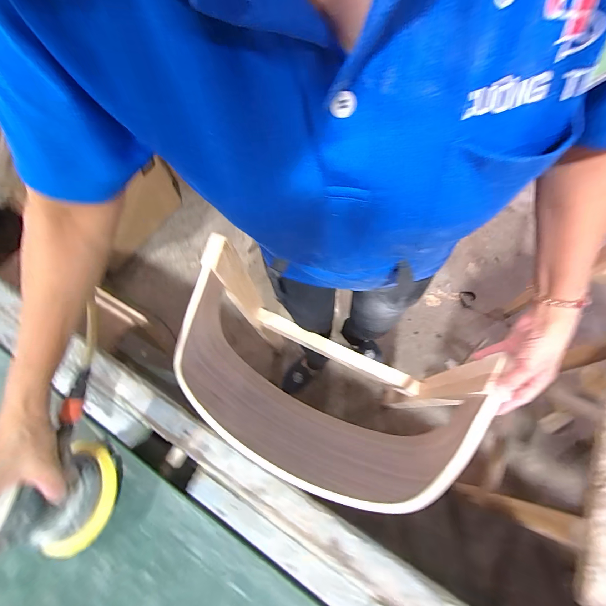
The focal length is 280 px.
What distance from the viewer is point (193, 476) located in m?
0.380

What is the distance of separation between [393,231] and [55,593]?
21.37 inches

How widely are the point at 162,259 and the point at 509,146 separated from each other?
1403 millimetres

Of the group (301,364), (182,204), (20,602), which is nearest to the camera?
(20,602)

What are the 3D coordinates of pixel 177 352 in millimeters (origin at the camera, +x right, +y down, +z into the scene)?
(-204, 81, 457)

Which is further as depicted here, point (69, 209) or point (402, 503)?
point (402, 503)

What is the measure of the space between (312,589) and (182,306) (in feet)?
3.841

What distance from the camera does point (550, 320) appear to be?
0.339 metres

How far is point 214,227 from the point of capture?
1437 millimetres

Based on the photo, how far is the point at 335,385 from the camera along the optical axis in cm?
107.8

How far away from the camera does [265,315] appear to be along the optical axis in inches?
29.81

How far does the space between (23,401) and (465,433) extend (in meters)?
0.529

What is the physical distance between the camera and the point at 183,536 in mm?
346

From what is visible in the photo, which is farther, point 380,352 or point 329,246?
point 380,352

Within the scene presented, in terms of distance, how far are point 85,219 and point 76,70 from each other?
0.172m

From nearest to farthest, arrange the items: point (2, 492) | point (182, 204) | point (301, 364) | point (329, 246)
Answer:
point (329, 246) < point (2, 492) < point (301, 364) < point (182, 204)

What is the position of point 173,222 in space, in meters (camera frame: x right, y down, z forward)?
(-0.652, -0.406, 1.412)

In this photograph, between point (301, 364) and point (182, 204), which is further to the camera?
point (182, 204)

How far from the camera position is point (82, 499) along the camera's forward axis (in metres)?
0.336

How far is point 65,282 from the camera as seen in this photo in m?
0.299

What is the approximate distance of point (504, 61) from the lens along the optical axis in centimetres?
12.6

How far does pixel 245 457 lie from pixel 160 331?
847 millimetres

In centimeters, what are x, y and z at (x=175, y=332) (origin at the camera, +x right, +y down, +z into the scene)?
(-57.2, 13.2, 126.2)
